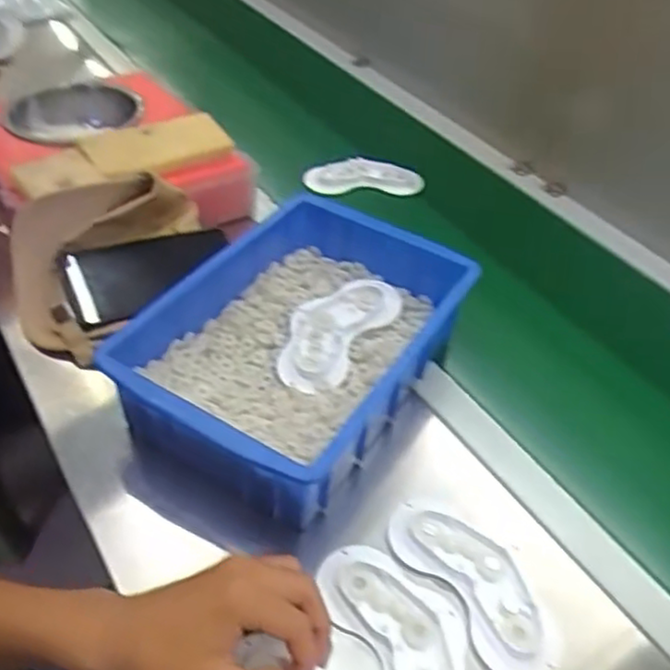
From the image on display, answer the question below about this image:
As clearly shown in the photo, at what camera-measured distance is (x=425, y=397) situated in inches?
25.09

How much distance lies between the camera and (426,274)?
682 millimetres

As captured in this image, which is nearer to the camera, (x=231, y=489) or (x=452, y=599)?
(x=452, y=599)

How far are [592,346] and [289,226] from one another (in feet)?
1.107

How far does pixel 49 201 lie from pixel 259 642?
1.612 ft

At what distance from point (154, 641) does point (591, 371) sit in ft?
1.620

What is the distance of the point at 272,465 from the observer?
18.32 inches

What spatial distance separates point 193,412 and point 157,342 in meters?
0.118

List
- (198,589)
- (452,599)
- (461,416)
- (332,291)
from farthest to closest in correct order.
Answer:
(332,291) → (461,416) → (452,599) → (198,589)

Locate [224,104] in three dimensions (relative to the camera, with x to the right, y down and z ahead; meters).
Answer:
(-0.206, -0.431, 1.279)

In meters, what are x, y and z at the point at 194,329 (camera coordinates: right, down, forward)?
(-0.131, -0.005, 0.635)

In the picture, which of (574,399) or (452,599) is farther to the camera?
(574,399)

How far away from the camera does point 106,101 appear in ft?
3.072

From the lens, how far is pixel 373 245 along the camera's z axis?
0.701 metres

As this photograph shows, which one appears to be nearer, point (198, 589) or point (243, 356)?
point (198, 589)

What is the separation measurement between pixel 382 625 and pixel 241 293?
34.3 cm

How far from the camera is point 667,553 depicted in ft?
2.067

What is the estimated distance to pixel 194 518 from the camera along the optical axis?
547mm

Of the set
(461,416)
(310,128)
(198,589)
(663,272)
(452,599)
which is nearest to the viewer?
(198,589)

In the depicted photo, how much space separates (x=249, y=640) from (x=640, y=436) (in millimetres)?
424

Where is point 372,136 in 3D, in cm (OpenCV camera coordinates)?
(6.4, -34.0, 116.8)

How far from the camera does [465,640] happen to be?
1.522ft

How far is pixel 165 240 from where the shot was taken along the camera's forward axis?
0.722m
